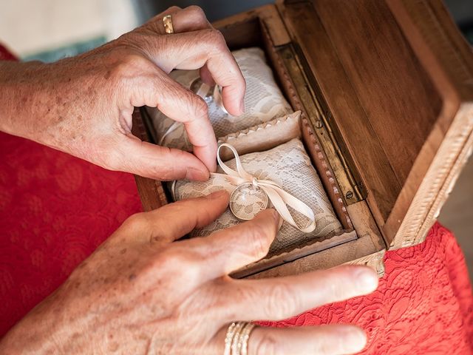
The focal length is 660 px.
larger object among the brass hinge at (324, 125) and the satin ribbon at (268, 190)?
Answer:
The brass hinge
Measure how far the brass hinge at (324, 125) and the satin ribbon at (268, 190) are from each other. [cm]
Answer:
5.3 centimeters
